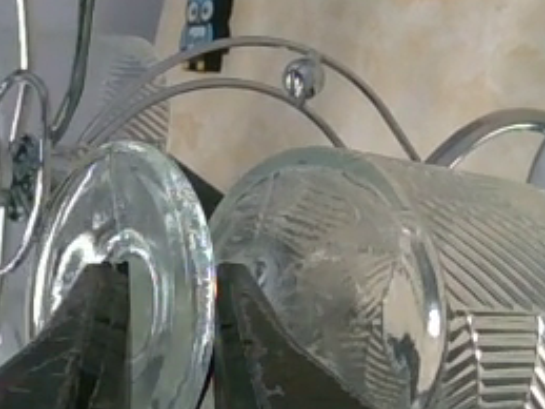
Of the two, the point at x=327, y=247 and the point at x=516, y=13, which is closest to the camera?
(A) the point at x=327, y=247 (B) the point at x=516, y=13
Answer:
(A) the point at x=327, y=247
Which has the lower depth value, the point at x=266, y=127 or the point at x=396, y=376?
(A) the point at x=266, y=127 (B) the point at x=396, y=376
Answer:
(B) the point at x=396, y=376
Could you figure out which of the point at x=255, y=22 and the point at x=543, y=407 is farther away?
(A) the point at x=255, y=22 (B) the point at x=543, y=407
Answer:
(A) the point at x=255, y=22
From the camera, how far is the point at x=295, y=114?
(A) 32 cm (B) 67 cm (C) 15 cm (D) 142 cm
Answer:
(B) 67 cm
